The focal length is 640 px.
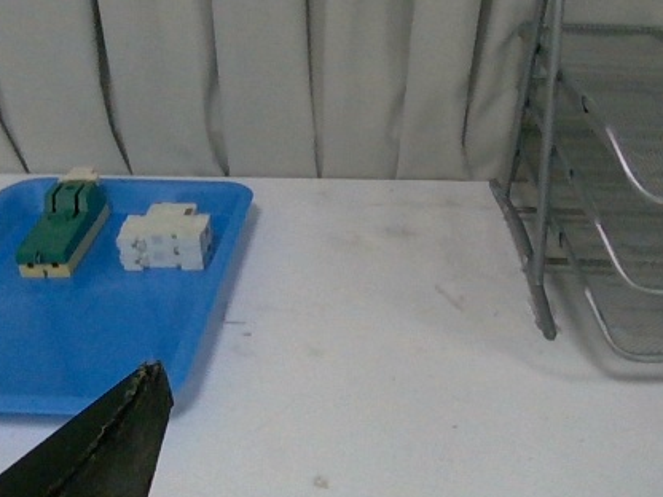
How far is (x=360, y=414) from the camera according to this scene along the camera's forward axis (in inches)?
17.62

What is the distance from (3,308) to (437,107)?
0.47 m

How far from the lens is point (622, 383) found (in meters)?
0.47

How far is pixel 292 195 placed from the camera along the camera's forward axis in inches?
28.94

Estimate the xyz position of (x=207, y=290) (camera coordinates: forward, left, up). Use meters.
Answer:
(0.532, 0.102, -0.035)

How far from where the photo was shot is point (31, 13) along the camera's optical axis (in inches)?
25.72

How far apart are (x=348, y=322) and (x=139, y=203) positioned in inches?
11.47

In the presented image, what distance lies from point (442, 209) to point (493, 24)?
202 mm

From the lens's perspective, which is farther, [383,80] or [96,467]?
[383,80]

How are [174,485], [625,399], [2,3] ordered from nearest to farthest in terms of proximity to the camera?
[174,485] < [625,399] < [2,3]

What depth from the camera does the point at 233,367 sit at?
49.1cm

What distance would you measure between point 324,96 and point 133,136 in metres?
0.23

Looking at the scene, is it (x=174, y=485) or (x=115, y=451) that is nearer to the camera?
(x=115, y=451)

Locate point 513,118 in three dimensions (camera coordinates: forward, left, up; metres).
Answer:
(0.696, -0.203, 0.144)

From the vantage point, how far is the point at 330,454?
418mm

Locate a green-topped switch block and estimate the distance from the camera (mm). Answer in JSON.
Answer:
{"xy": [61, 223], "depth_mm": 612}

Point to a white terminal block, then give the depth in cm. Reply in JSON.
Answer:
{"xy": [166, 239], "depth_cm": 58.4}

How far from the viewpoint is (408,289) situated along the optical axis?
574mm

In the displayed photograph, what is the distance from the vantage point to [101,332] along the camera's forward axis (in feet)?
1.72
